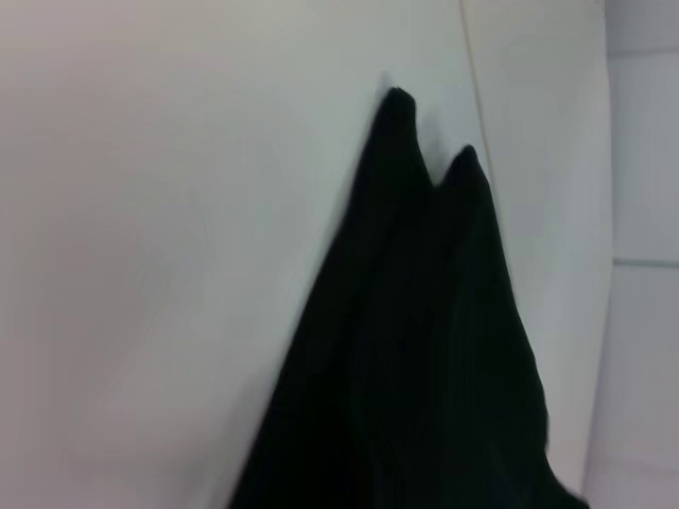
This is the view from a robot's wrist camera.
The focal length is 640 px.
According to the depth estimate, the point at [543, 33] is 0.51 metres from the camera.
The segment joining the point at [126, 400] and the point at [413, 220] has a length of 0.16 metres.
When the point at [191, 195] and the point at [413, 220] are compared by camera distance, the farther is the point at [413, 220].
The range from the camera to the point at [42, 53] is 0.12 metres.
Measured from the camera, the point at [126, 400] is 0.14 metres away.
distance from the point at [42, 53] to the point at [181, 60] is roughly 0.04 metres
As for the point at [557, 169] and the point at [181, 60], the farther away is the point at [557, 169].
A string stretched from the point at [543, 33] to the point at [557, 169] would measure 0.13 metres.
